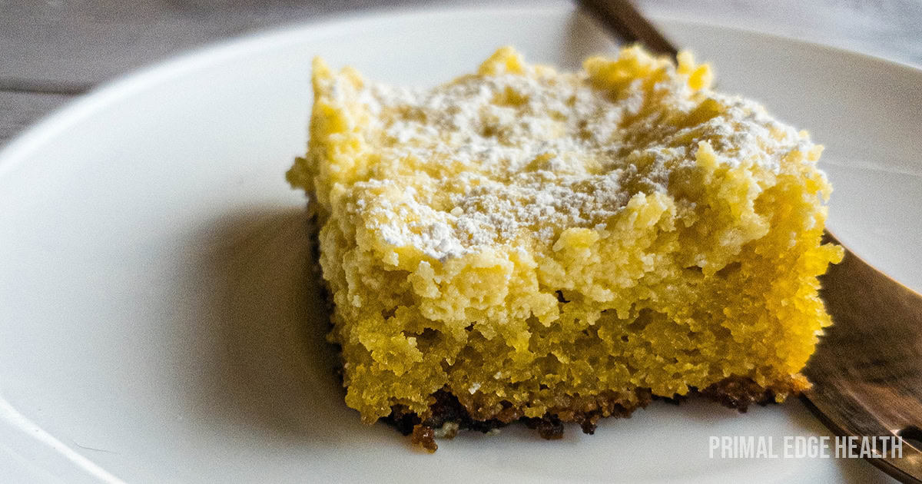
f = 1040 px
The longest side of the yellow cake is approximately seven centimetres.
